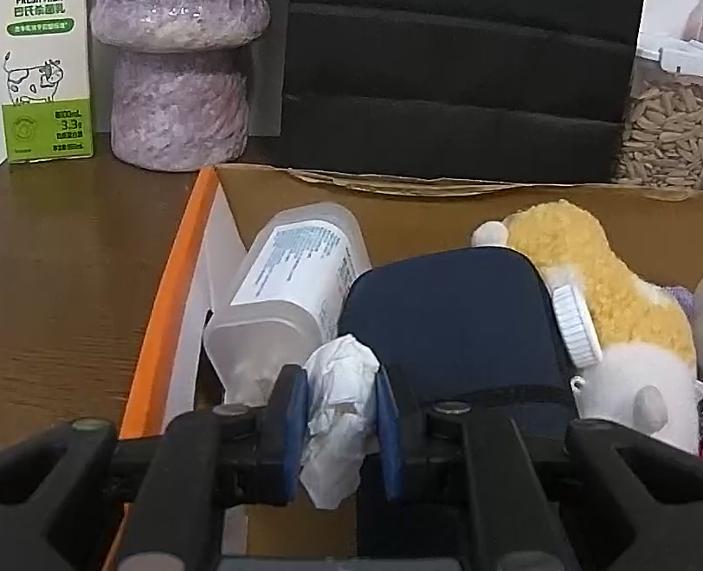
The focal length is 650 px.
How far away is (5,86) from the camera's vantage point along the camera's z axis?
0.420m

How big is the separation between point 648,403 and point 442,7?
324mm

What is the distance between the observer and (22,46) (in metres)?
0.408

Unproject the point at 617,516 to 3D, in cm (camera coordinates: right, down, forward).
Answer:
(3.3, 2.9, 7.2)

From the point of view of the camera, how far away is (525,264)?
0.224 metres

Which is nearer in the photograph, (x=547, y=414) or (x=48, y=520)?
(x=48, y=520)

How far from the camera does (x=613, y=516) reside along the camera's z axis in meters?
0.073

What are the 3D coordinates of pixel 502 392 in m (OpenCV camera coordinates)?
(0.043, 0.031, 0.180)

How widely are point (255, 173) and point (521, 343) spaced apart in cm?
15.6

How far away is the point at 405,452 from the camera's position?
10.1 centimetres

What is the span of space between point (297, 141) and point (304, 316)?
0.263m

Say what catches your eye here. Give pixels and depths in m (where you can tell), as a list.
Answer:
- milk carton [43, 16]: 0.402 m
- clear plastic bottle [293, 288]
- dark blue pouch [457, 327]: 0.201 m
- crumpled white tissue [340, 413]: 0.134 m

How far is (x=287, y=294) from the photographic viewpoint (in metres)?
0.213

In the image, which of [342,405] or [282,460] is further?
[342,405]

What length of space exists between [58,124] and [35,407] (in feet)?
0.929

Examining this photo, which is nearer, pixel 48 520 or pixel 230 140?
pixel 48 520

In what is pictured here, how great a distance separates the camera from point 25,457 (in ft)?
0.272

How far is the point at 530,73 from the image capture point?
430 mm
